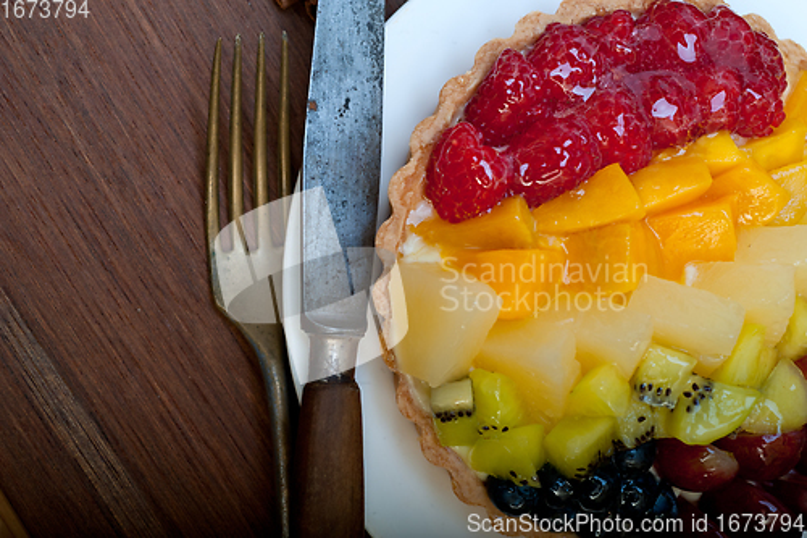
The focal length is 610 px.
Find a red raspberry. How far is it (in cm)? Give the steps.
Pixel: (465, 175)
Opposite edges: (462, 220), (465, 121)
Size in pixels = √((465 − 462)² + (220 − 121)²) = 99 px
Physical size ≈ 2.0 cm
Distance = focal length × physical size / size in pixels = 610 × 2.0 / 99 = 12.3 cm
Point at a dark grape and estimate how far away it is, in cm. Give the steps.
Pixel: (741, 501)
Opposite edges: (701, 496), (791, 512)
Size in pixels = √((791 − 701)² + (512 − 496)²) = 91 px
Physical size ≈ 2.0 cm
Distance = focal length × physical size / size in pixels = 610 × 2.0 / 91 = 13.4 cm
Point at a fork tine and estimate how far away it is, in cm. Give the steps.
Pixel: (212, 154)
Opposite edges: (210, 259), (220, 37)
Size in pixels = √((220 − 210)² + (259 − 37)²) = 222 px
Physical size ≈ 5.5 cm
Distance = focal length × physical size / size in pixels = 610 × 5.5 / 222 = 15.1 cm
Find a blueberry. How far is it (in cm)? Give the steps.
Pixel: (512, 496)
Opposite edges: (485, 483), (536, 504)
Size in pixels = √((536 − 485)² + (504 − 483)²) = 55 px
Physical size ≈ 1.2 cm
Distance = focal length × physical size / size in pixels = 610 × 1.2 / 55 = 13.3 cm
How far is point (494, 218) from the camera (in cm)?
12.3
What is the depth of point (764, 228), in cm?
13.3
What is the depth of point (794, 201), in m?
0.136
